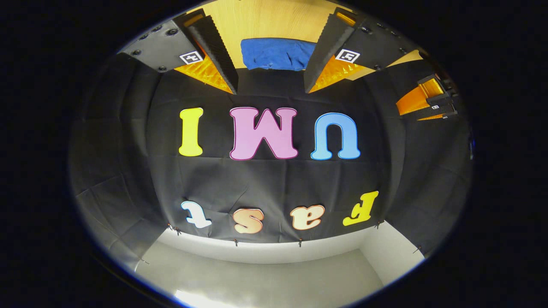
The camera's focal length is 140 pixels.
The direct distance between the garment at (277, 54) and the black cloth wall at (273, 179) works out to 75.4 cm.
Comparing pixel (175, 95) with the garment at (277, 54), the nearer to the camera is the garment at (277, 54).
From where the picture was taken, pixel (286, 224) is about 77.9 cm away.
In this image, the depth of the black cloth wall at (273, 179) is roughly 72.7 cm.
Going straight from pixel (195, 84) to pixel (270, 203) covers 93.6 cm.
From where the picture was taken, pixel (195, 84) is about 64.7 cm away.
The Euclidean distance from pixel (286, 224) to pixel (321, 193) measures 33.1 cm.
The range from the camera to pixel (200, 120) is 66.5 cm.
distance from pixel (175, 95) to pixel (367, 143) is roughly 126.4 cm
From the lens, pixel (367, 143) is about 70.6 cm away.
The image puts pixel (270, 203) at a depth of 74.7 cm.
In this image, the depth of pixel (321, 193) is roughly 75.2 cm.
